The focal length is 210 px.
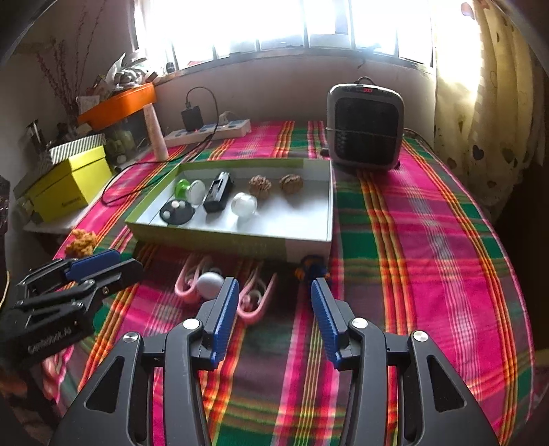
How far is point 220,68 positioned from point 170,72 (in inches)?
7.59

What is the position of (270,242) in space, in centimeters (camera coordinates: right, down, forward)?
(-0.2, 1.0, 17.8)

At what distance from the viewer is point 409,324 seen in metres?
0.134

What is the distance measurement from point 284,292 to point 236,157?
0.286 metres

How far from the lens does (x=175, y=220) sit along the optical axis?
236 millimetres

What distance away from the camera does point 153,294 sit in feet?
0.599

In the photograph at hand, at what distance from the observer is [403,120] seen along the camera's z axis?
0.228 m

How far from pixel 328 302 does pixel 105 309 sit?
233 mm

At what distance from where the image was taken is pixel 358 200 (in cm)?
25.1

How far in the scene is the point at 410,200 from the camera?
0.797 feet

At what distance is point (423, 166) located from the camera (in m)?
0.310

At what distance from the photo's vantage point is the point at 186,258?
213 mm

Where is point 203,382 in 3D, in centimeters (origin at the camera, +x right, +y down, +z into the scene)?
(-5.2, 11.4, 12.2)

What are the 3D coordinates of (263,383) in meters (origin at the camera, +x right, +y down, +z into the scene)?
(-0.007, 0.108, 0.121)

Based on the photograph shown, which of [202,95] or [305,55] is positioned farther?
[202,95]

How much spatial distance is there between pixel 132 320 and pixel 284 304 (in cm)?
15.0

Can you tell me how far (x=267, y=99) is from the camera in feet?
1.756

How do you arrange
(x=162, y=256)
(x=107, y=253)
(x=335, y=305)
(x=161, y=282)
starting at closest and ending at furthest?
(x=335, y=305), (x=107, y=253), (x=161, y=282), (x=162, y=256)

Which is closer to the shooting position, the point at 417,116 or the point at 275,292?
the point at 275,292

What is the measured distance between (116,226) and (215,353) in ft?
1.028

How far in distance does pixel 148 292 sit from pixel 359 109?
342 mm

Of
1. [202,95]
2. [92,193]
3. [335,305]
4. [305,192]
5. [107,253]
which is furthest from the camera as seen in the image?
[202,95]

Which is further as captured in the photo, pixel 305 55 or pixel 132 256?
pixel 305 55
